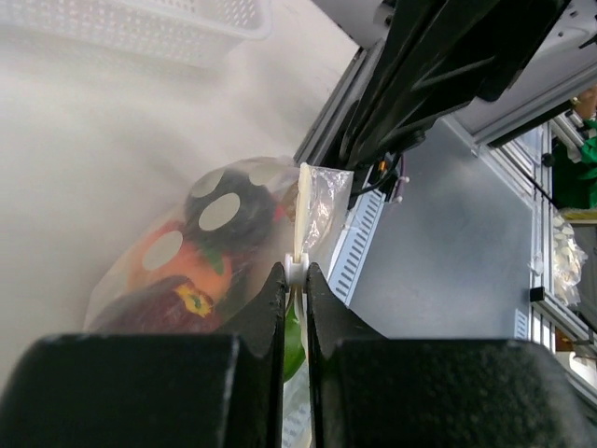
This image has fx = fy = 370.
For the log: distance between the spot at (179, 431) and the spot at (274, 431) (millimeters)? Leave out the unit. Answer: 41
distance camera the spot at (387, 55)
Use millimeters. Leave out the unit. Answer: 141
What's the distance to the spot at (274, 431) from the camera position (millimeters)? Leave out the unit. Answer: 65
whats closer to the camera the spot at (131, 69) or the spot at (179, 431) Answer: spot at (179, 431)
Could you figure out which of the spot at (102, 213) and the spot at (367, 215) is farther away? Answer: spot at (367, 215)
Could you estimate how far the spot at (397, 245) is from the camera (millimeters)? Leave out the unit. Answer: 536
